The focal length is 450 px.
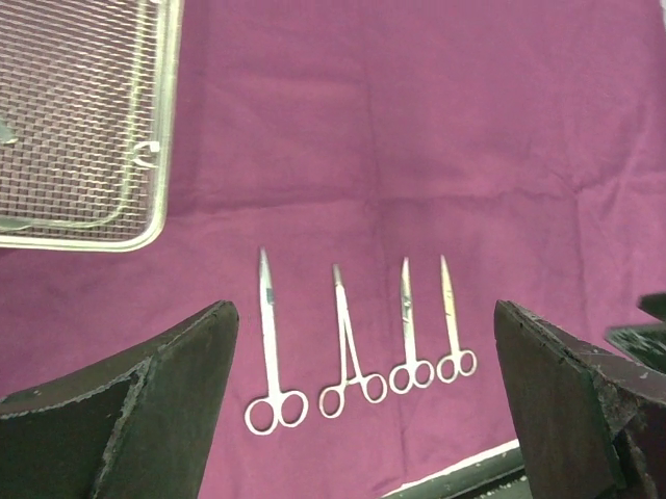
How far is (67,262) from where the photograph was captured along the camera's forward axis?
13.22 inches

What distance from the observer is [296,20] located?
0.41m

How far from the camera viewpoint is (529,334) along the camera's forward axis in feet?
0.37

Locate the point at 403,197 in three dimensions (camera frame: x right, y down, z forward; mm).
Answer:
(72, -53, 455)

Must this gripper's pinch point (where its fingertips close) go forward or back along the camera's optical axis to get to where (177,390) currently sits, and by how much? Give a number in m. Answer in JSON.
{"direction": "back", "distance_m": 0.044}

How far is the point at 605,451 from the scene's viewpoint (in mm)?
77

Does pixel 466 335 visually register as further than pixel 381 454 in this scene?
Yes

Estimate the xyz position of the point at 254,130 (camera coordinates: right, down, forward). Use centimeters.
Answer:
(-6.7, -10.3, 39.5)

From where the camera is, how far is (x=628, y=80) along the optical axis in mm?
621

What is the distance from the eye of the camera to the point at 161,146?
30.1cm

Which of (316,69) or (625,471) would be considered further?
(316,69)

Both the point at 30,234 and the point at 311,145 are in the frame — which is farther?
the point at 311,145

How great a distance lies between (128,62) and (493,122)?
0.38 m

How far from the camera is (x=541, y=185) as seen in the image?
538 mm

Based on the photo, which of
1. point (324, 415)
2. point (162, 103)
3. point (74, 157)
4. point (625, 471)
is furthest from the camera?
point (324, 415)

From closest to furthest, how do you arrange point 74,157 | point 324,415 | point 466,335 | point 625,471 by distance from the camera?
point 625,471 < point 74,157 < point 324,415 < point 466,335

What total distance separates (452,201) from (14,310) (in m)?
0.40

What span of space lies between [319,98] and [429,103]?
0.13 m

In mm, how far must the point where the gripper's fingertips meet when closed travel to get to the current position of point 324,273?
270

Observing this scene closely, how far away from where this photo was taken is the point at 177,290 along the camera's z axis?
36.6 cm

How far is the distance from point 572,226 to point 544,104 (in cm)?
15.9

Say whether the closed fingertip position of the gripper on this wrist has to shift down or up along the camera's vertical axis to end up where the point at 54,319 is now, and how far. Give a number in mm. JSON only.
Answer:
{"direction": "down", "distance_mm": 31}

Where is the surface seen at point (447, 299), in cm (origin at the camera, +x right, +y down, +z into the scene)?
(12.4, 5.4, 47.5)

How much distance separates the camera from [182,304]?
36.8cm

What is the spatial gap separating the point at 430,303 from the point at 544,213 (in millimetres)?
203

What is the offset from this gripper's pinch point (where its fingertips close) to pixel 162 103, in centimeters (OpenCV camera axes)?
(-12.2, -11.6, 15.5)

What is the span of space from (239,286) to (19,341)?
15.5 cm
